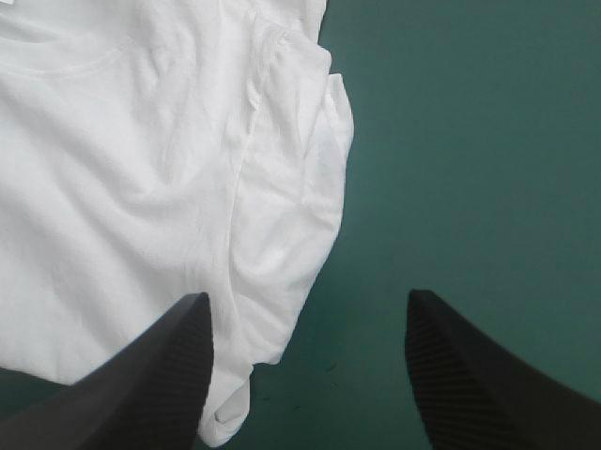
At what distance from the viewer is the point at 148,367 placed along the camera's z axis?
8.3cm

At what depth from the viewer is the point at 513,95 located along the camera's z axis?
1.040 ft

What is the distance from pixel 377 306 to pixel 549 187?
0.139 m

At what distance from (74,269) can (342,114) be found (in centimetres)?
19.7

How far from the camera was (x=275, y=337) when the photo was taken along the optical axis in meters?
0.276

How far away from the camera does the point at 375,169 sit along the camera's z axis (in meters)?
0.310

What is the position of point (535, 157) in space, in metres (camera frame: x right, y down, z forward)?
(0.158, -0.030, 0.312)

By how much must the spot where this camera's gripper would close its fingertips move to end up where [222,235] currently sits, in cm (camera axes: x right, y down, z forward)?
(-5.1, -1.1, 17.3)

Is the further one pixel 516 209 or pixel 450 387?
pixel 516 209

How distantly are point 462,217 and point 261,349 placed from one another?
0.508 feet

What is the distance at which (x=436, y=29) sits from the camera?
322 mm

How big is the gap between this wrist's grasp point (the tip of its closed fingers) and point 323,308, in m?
0.181

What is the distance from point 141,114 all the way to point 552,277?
28.6cm

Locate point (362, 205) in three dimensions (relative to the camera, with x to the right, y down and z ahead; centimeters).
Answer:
(4.1, 0.2, 30.7)

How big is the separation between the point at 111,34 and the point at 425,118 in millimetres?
214

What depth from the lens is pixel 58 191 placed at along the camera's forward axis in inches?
11.15

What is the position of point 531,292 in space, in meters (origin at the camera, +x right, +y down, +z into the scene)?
(0.149, 0.058, 0.302)

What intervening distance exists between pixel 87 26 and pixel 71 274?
0.526 ft

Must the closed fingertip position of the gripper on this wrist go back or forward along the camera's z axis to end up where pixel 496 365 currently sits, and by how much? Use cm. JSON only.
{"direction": "back", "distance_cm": 4.0}

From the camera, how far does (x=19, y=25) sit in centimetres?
30.8

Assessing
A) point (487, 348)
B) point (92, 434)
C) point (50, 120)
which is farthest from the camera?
point (50, 120)

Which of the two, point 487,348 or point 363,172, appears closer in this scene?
point 487,348

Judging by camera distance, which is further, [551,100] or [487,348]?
[551,100]

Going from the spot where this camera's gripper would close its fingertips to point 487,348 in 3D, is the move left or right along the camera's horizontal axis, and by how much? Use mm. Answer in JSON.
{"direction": "right", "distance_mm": 34}

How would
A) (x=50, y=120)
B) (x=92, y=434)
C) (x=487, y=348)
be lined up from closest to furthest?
(x=92, y=434), (x=487, y=348), (x=50, y=120)

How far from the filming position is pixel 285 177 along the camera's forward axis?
0.297 metres

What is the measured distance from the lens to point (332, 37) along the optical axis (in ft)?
1.050
